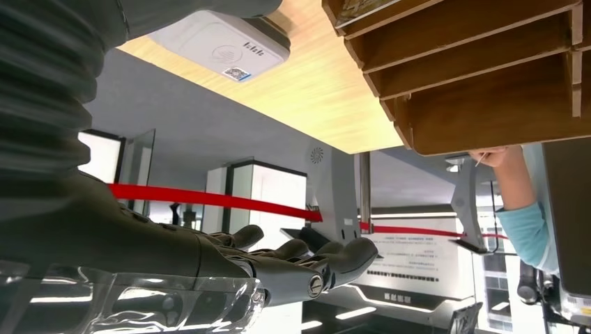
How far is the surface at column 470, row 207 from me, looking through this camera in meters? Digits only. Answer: 3.12
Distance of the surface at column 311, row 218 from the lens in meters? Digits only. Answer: 1.54
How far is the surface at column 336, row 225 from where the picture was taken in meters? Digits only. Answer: 1.44
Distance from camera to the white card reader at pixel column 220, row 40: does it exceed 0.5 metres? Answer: no
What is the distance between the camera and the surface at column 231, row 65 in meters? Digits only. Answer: 0.32
